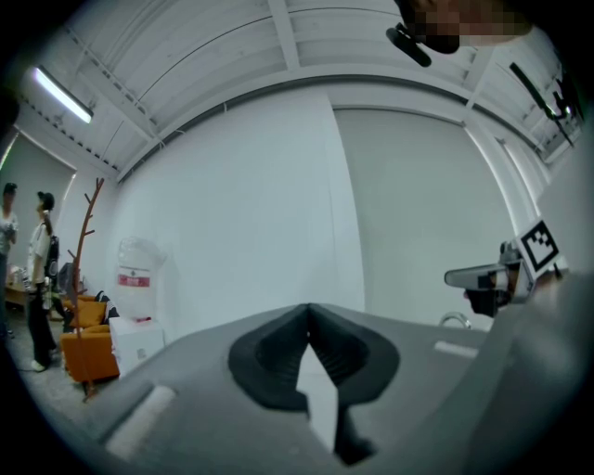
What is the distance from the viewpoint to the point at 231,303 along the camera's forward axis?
0.512 meters

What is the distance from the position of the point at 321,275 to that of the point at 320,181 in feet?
1.298

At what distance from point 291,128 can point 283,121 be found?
0.130 m

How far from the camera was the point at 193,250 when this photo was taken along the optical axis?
0.618m

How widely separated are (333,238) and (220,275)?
50.3cm

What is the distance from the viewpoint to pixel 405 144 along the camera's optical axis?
2.454 feet

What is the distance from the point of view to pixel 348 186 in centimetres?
55.9

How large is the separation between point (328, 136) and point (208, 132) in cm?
110.2

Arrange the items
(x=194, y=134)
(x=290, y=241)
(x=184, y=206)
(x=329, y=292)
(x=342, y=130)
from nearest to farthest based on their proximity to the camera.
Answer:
(x=329, y=292), (x=290, y=241), (x=184, y=206), (x=342, y=130), (x=194, y=134)

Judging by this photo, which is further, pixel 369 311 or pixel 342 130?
pixel 342 130

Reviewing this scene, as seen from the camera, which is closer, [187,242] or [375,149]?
[187,242]

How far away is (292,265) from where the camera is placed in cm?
51.4

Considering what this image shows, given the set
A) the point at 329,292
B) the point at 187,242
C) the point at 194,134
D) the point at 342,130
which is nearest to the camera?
the point at 329,292

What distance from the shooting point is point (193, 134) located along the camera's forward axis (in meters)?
1.031

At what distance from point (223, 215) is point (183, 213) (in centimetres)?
34.8

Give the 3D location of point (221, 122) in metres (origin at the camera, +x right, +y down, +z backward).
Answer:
(-0.714, -1.024, -0.960)

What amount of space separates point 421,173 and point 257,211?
3.259 ft

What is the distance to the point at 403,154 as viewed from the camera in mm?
730

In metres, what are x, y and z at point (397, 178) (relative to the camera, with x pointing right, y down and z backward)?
(0.570, -0.339, -0.694)

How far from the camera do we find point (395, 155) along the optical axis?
73.7cm

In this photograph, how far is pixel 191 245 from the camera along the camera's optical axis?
0.630 m

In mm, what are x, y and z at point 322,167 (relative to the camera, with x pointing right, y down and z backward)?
(103, -321, -611)

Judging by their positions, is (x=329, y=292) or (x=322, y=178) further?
(x=322, y=178)
